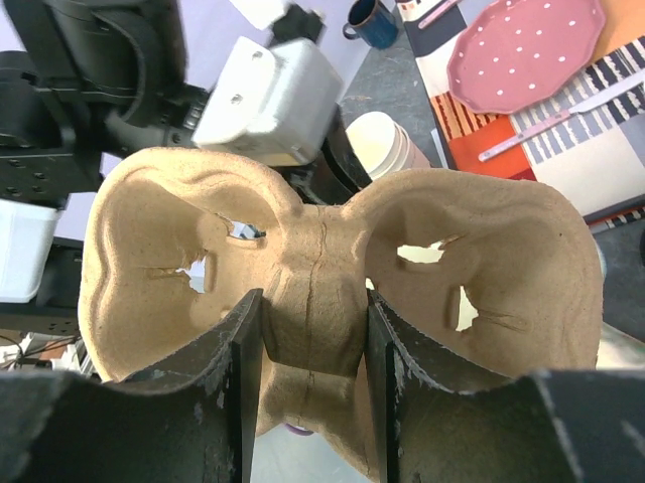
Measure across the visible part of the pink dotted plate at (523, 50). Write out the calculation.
Actual size ≈ 18.9 cm
Edge pixels: (450, 57), (591, 57)
Size in pixels = 591 - 450 = 141 px
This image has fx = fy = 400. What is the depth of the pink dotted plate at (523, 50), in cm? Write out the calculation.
Depth = focal length * actual size / size in pixels = 400 * 18.9 / 141 = 53.6 cm
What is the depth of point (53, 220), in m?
0.284
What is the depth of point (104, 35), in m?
0.173
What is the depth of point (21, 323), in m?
0.394
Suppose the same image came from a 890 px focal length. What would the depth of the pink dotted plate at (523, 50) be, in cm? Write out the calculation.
Depth = focal length * actual size / size in pixels = 890 * 18.9 / 141 = 119.3 cm
